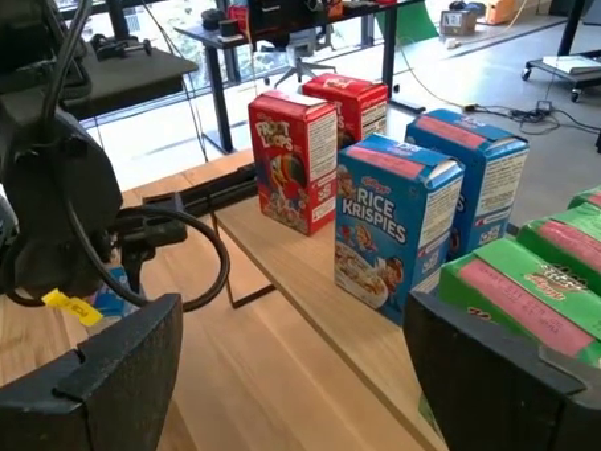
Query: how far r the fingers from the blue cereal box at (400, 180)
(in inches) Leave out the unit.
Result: 7
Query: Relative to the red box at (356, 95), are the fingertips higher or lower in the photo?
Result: Lower.
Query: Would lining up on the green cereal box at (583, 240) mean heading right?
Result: Yep.
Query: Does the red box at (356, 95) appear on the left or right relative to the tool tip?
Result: right
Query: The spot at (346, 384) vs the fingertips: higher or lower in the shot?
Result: Lower.
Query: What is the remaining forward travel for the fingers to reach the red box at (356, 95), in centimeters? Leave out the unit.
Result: 31
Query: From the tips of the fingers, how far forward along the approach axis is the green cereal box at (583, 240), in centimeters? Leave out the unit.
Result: 8
